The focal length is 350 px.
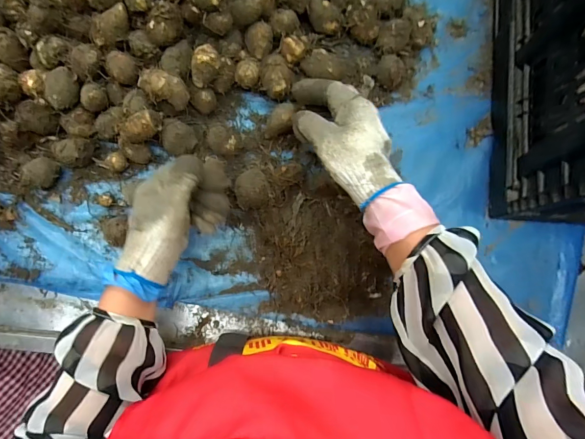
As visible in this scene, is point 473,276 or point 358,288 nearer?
point 473,276

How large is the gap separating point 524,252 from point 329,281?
266 millimetres

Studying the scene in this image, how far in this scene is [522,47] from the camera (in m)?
0.49

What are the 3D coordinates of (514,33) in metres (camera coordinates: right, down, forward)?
(0.281, -0.241, 0.501)

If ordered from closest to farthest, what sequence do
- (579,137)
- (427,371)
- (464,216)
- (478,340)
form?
1. (478,340)
2. (427,371)
3. (579,137)
4. (464,216)

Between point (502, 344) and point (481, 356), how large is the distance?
0.73 inches

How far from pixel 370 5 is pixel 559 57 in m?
0.22

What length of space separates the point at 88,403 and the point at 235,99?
0.40 m

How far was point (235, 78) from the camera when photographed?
18.23 inches

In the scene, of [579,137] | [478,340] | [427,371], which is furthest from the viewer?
[579,137]

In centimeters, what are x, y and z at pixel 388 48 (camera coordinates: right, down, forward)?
(12.2, -22.8, 49.2)

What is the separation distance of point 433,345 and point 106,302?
31.1cm

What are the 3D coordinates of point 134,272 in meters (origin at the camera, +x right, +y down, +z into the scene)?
(-0.156, 0.052, 0.321)

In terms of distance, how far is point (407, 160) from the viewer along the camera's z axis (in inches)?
20.14

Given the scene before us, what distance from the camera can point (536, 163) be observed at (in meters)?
0.45

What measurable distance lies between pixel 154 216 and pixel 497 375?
12.50 inches

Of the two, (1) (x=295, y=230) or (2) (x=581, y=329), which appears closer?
(1) (x=295, y=230)

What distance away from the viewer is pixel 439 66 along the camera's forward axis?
52.9cm

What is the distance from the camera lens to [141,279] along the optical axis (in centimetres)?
32.6

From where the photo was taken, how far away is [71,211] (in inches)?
17.16

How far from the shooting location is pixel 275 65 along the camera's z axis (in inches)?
17.99

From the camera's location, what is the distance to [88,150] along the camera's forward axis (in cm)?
42.0

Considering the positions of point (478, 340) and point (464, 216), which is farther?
point (464, 216)
